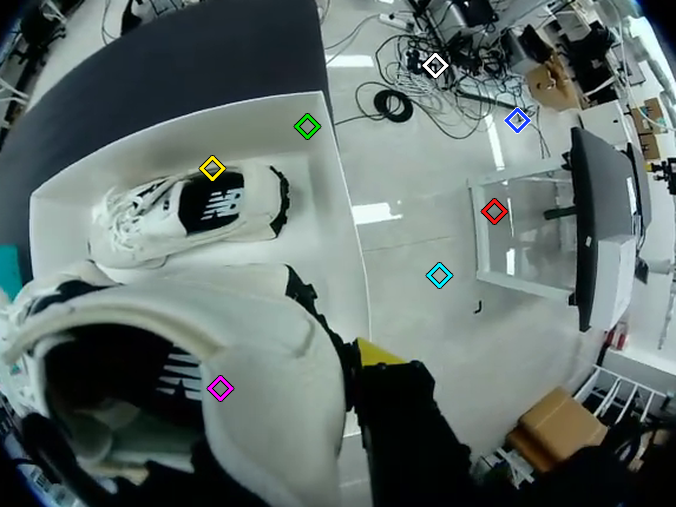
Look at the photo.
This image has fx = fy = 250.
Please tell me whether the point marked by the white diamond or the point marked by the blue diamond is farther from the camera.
point marked by the blue diamond
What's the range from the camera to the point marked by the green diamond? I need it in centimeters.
22.4
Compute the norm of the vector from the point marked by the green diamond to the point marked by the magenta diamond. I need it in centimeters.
23.4
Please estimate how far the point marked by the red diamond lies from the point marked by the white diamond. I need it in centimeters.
93.0
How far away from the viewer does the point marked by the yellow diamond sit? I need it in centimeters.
20.5
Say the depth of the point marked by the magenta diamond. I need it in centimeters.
5.7
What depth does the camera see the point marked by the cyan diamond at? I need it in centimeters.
120.3
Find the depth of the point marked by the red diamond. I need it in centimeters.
121.6
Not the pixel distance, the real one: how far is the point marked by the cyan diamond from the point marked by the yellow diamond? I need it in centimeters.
120.2
